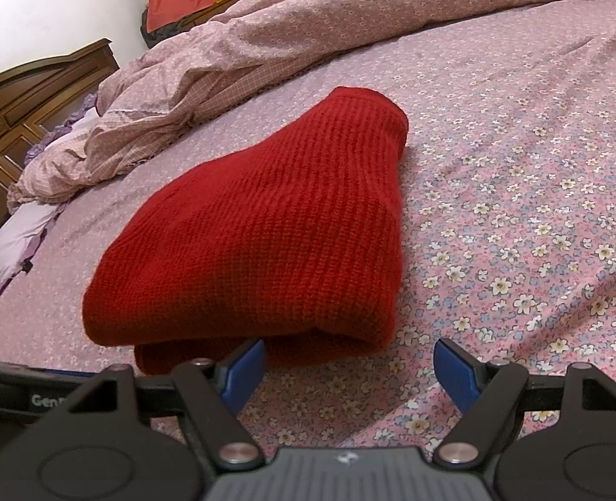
Distance from camera to the crumpled pink duvet located at x=243, y=59: does it exceed 0.32 m?
=> Yep
Which is closest to the camera between the point at x=292, y=35 and the point at x=374, y=130?
=> point at x=374, y=130
Tell me how far into the scene the point at x=413, y=317 sits, measured from the camera. Report lengths in metres. Number only.
=> 0.210
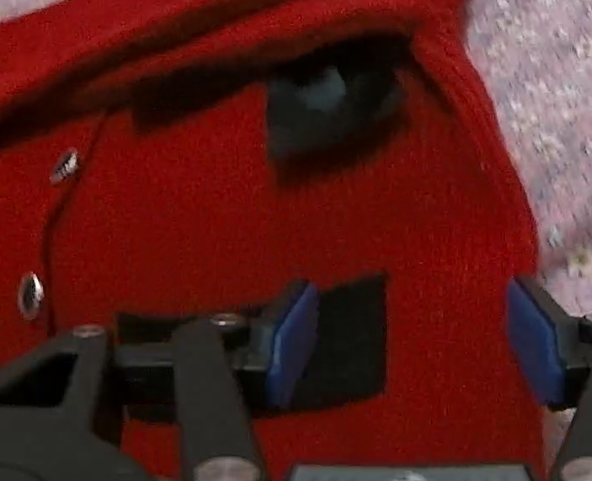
Distance from camera to the point at x=36, y=277: does it exceed 0.2 m?
=> Yep
Tell me how far into the scene the point at x=110, y=82 sits, measured from the camera. Report lengths in metres. Number only.
=> 0.323
